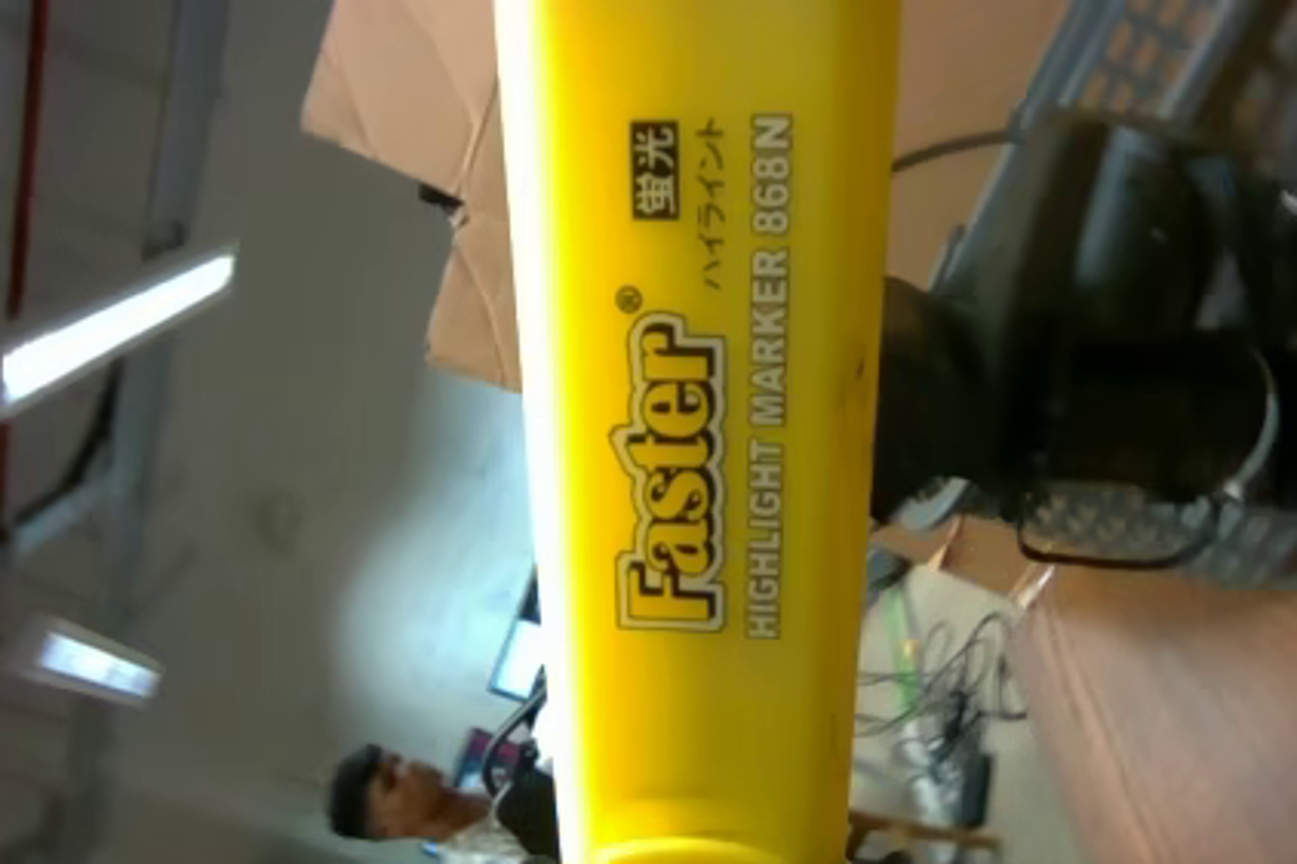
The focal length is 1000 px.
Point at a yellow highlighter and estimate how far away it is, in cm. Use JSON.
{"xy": [702, 112], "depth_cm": 6.1}
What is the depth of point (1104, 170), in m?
0.311
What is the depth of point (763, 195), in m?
0.062
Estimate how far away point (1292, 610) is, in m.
0.715
